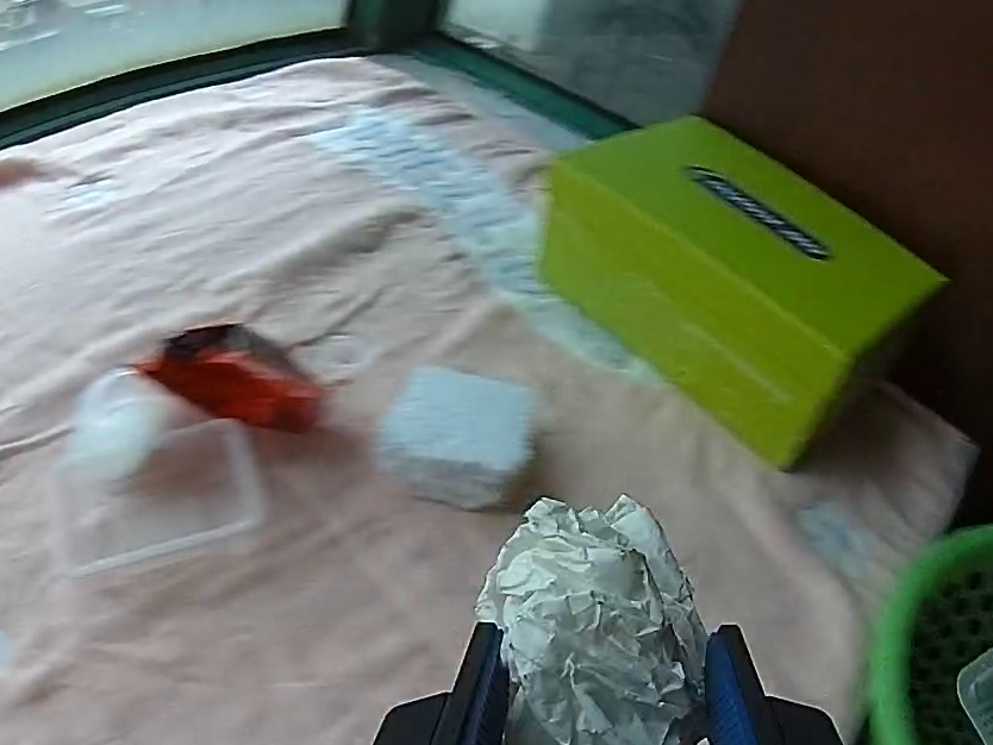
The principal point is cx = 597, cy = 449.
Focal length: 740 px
Relative to the camera, where is the red snack wrapper? Axes are x forward, y left, z up; units are inches.
(11.0, 6.3, 1.6)

